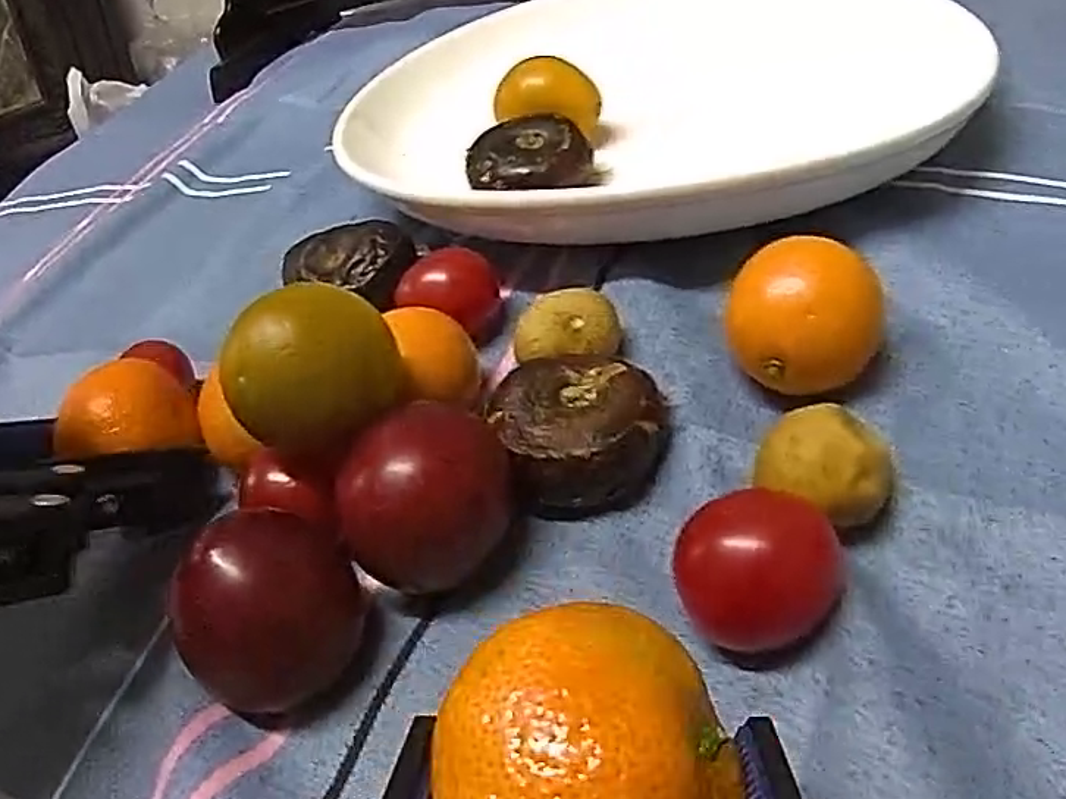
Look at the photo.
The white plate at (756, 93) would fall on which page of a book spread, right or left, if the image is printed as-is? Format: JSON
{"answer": "right"}
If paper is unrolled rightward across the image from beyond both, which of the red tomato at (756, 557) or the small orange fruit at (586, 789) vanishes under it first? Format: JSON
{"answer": "the small orange fruit"}
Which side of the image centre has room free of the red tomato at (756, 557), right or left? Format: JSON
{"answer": "left"}
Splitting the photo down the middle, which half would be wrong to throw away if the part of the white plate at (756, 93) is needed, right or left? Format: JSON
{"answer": "right"}
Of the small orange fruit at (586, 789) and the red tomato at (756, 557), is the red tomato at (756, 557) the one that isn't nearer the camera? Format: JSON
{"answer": "yes"}
